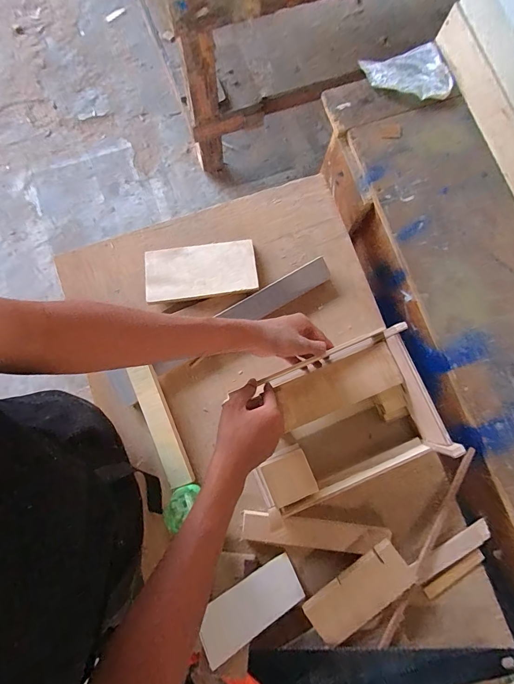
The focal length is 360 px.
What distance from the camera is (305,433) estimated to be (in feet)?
1.95

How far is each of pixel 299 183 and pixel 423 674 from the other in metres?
0.82

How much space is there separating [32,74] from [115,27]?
0.43 meters

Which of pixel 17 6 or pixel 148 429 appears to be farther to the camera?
pixel 17 6

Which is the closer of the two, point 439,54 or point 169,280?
point 169,280

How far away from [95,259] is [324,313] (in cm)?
42.3

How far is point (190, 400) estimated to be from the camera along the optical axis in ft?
2.01

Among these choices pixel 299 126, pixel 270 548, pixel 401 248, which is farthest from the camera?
pixel 299 126

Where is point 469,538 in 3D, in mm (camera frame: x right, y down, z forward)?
(346, 321, 579)

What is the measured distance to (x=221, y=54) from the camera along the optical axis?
1.23 m

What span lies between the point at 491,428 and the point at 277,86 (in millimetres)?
1679

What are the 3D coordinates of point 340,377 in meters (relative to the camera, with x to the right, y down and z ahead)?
(0.127, 0.055, 0.540)

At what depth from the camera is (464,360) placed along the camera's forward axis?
0.61 meters

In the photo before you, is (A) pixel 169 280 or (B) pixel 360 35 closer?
(A) pixel 169 280

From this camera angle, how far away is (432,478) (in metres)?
0.59

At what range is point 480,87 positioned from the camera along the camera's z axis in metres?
0.65

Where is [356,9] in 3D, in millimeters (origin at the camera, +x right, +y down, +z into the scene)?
(439, -1476, 1572)

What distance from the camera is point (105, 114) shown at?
156.8 cm

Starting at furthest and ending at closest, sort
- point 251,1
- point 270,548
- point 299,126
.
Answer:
1. point 299,126
2. point 251,1
3. point 270,548

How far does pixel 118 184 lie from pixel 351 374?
1.39m

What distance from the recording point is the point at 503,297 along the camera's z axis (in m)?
0.64

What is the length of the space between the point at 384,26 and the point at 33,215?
1754 millimetres

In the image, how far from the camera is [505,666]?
1.732ft
